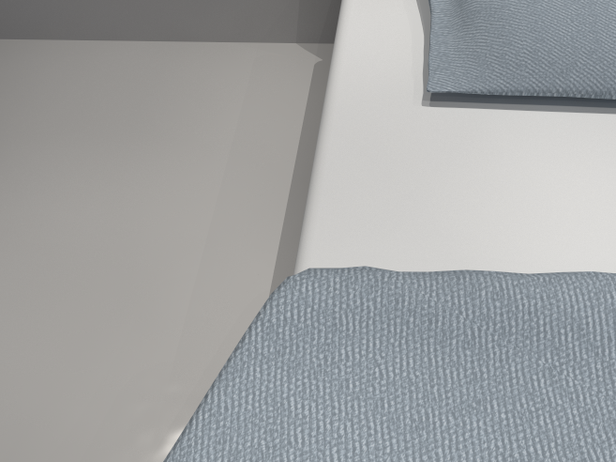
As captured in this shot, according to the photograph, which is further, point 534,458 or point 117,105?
point 117,105

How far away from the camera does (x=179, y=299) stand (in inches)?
71.2

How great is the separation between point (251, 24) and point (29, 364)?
112 cm

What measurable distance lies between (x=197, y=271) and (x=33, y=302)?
1.20 feet

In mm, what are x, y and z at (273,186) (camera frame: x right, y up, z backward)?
(-85, 108, -2015)

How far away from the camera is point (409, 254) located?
1365mm

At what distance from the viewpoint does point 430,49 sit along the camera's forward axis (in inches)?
63.2

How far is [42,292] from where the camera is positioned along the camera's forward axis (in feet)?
5.93

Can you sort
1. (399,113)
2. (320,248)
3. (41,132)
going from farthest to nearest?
(41,132), (399,113), (320,248)

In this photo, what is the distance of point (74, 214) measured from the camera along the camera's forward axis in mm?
1947

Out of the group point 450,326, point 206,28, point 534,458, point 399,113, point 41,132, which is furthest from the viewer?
point 206,28

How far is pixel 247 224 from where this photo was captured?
6.36ft

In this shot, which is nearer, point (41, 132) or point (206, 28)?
point (41, 132)

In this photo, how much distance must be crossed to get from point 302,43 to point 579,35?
97 cm

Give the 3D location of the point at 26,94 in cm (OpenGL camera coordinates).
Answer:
(-76, 37, -220)

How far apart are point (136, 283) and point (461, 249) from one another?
0.78 metres

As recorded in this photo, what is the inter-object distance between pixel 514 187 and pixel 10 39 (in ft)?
5.17

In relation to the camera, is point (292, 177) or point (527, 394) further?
point (292, 177)

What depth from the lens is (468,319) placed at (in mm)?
1205

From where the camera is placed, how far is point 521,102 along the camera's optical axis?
1.59 metres

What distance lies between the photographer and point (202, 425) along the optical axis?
1151 mm

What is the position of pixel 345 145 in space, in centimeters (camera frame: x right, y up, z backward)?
(7, 16, -152)

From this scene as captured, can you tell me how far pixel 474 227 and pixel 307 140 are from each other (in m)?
0.79
